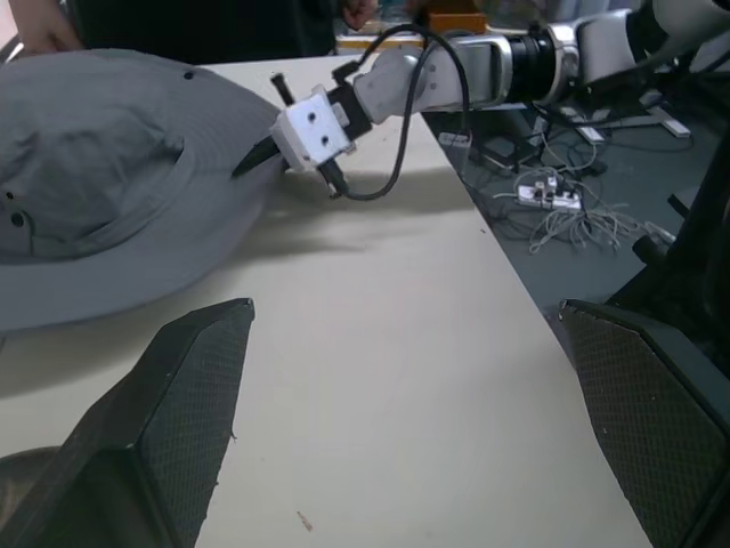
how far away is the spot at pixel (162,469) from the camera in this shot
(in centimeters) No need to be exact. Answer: It's roughly 6 cm from the lens.
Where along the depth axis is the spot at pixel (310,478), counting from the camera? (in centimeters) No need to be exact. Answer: 26 cm, roughly.
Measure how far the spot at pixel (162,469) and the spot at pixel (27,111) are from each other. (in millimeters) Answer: I get 389 mm.
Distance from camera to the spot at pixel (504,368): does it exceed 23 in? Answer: no
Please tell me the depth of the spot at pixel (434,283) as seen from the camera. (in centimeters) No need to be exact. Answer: I'd say 37 cm.
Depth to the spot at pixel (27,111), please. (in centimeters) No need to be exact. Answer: The camera is 34 cm from the spot at pixel (27,111).
